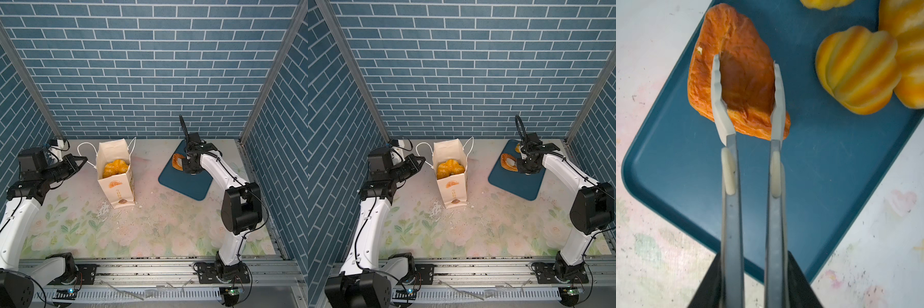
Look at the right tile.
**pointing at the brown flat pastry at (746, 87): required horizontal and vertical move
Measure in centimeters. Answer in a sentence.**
Relative to where the gripper currently aims, the brown flat pastry at (746, 87) lies 0.2 cm left and 7.3 cm up.

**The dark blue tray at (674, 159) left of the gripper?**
yep

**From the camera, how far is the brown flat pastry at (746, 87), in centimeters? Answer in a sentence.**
The camera is separated from the brown flat pastry at (746, 87) by 15.0 cm.

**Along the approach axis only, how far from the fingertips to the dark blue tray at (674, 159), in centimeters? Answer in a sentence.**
The approach depth from the fingertips to the dark blue tray at (674, 159) is about 13.3 cm.

